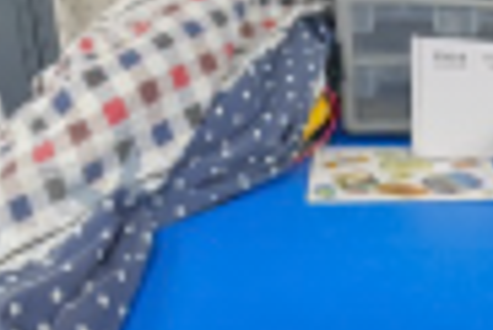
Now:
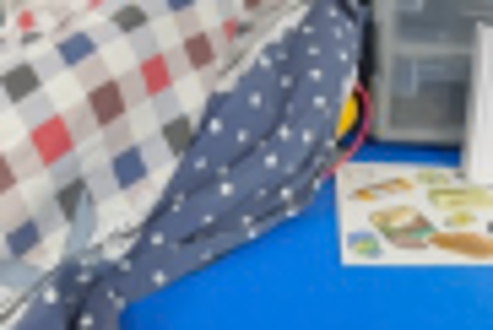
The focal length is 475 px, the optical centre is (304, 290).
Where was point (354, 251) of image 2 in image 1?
[317, 195]
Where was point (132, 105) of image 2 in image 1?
[165, 94]
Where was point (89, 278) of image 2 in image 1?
[133, 202]
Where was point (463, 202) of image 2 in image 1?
[406, 166]
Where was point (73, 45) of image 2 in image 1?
[127, 57]
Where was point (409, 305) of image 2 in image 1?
[348, 222]
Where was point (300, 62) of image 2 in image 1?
[281, 71]
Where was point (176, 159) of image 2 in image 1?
[192, 130]
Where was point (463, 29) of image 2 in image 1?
[405, 42]
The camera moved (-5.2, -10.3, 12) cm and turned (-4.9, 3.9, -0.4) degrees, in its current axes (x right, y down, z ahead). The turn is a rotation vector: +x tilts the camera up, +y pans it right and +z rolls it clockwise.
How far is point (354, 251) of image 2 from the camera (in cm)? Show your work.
In image 1: (317, 195)
Lens distortion: small
With the camera's turn undone = (317, 195) rotated by (4.9, -3.9, 0.4) degrees = (285, 152)
Parallax in y = 152 - 251 = -99 px
Pixels from centre = 152 - 290 = -138 px
Depth = (focal length · move down - pixels from centre · move ahead) / parallax = (475 · (-10.3) - (-138) · 12) / (-99) = (-4892.5 - (-1656)) / (-99) = -3236.5 / (-99) = 32.7 cm
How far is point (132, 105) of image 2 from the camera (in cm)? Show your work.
In image 1: (165, 94)
Lens distortion: too large to triangulate
Depth by eye ≈ 23.4 cm
